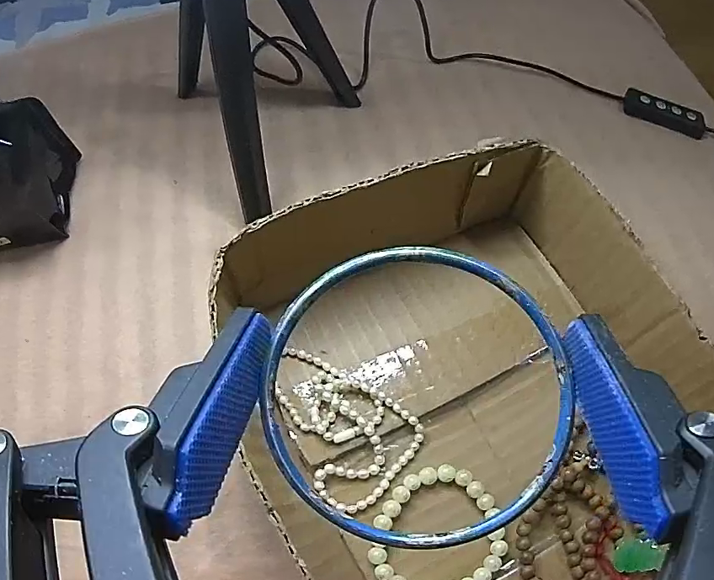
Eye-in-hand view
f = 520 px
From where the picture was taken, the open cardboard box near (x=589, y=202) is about 8.6 in away.
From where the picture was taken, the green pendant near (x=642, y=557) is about 7.2 in away.
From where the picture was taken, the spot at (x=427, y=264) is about 10.3 in away.
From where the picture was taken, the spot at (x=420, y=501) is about 8.4 in away.
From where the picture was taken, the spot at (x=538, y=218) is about 10.1 in away.
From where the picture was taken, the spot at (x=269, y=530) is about 8.3 in away.
